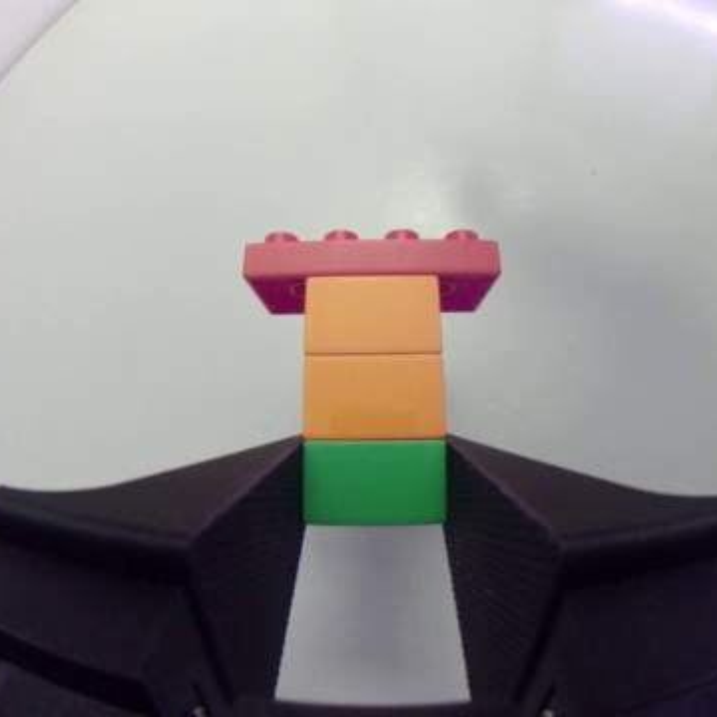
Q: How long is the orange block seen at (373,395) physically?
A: about 0.032 meters
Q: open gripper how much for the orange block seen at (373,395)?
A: about 0.019 meters
